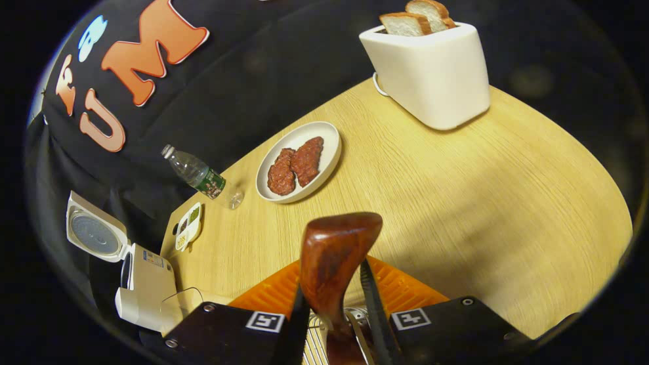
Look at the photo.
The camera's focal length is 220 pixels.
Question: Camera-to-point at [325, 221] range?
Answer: Roughly 7.8 cm from the viewpoint.

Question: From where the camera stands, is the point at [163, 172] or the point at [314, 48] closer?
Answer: Closer: the point at [314, 48]

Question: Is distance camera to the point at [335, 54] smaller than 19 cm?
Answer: No.

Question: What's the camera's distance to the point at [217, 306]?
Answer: About 6.9 cm.

